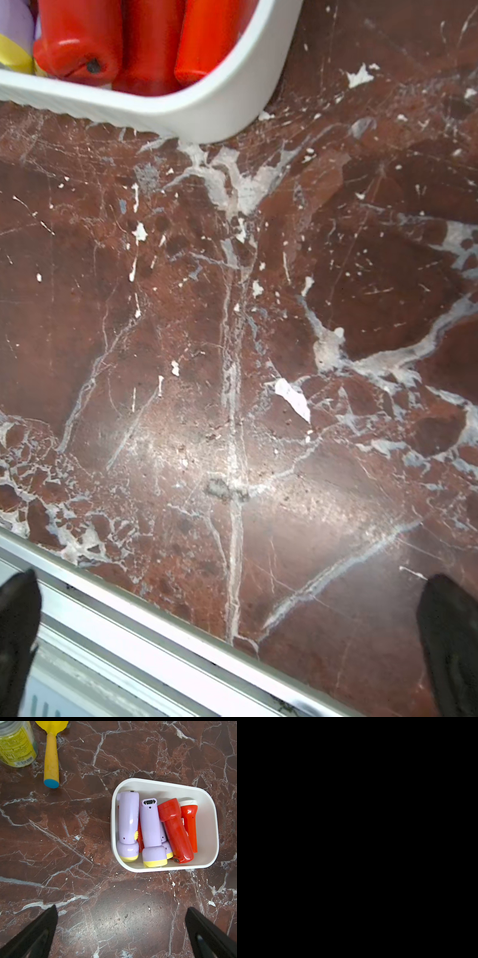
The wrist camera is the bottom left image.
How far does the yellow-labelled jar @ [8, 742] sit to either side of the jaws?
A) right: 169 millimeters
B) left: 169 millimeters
B) left: 169 millimeters
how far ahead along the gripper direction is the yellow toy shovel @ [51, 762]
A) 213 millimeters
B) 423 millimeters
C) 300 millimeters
A) 213 millimeters
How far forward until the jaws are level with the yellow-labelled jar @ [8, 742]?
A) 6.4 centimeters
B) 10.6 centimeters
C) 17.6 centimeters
C) 17.6 centimeters
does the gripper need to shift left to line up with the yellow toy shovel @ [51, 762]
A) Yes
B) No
A) Yes
